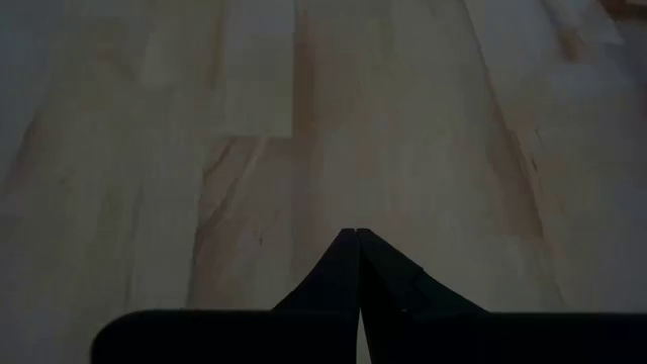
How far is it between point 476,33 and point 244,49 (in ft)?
0.58

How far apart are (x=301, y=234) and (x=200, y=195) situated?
0.06m

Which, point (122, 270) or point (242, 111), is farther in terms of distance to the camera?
point (242, 111)

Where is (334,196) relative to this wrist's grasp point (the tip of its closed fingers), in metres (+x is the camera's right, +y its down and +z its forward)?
(-0.006, -0.012, 0.065)

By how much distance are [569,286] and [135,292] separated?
0.21 metres

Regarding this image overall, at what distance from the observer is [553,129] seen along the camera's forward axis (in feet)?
0.71

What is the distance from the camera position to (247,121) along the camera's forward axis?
0.620ft

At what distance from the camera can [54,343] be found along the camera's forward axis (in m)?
0.13

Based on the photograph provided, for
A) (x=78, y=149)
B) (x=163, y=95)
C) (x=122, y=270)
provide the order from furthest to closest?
(x=163, y=95)
(x=78, y=149)
(x=122, y=270)

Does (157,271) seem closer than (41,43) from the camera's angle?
Yes

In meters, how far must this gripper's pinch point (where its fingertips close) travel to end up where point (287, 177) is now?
0.08

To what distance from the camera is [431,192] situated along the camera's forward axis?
183 mm

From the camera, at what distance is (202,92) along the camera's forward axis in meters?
0.19

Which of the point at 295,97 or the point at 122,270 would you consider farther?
the point at 295,97

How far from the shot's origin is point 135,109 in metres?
0.18

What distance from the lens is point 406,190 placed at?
0.18 meters

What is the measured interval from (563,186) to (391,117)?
0.11 m

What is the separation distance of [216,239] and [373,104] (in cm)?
12.3

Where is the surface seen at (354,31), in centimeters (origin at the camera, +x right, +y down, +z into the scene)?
(2.1, -10.9, 23.5)

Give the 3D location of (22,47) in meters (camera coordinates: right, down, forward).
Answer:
(-0.179, -0.081, 0.193)

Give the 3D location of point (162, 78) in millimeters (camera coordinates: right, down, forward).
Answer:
(-98, -63, 195)

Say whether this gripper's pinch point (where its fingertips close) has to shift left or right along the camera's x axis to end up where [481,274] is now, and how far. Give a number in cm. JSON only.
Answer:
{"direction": "right", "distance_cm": 6.9}

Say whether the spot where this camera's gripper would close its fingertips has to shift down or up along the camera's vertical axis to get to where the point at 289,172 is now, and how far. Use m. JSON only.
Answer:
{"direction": "up", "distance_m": 0.025}

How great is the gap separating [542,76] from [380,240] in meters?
0.23

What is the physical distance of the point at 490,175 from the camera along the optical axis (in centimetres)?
19.4

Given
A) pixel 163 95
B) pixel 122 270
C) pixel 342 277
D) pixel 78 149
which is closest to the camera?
pixel 342 277

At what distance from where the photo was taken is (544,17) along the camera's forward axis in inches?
10.72
